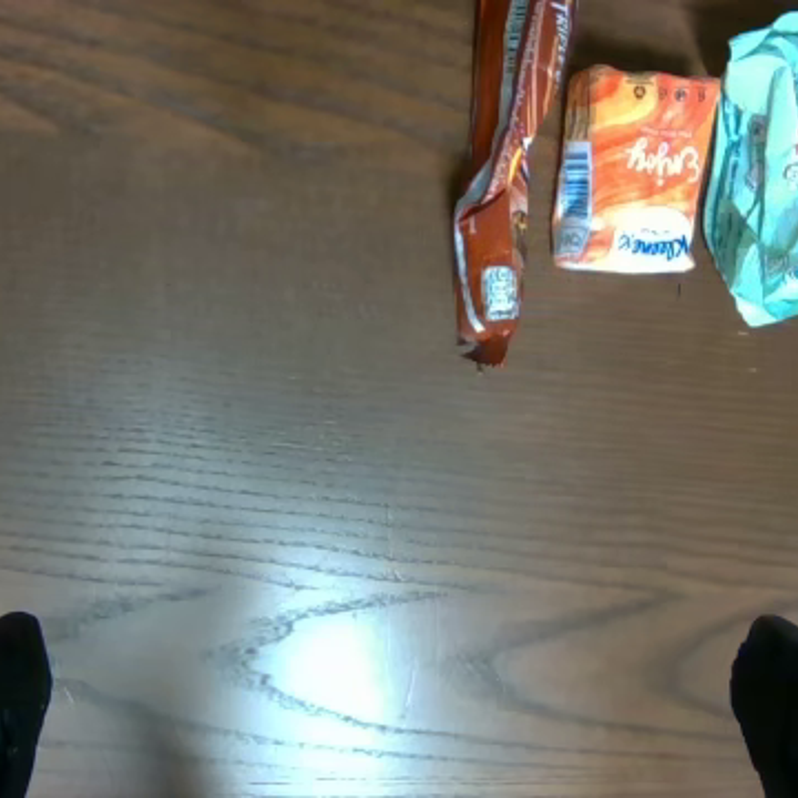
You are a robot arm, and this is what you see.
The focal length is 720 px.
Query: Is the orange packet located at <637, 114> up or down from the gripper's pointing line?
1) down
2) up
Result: 2) up
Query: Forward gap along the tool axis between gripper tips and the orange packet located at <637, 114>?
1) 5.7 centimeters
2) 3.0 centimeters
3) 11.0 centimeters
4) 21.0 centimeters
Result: 4) 21.0 centimeters
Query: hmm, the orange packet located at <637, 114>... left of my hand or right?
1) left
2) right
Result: 2) right
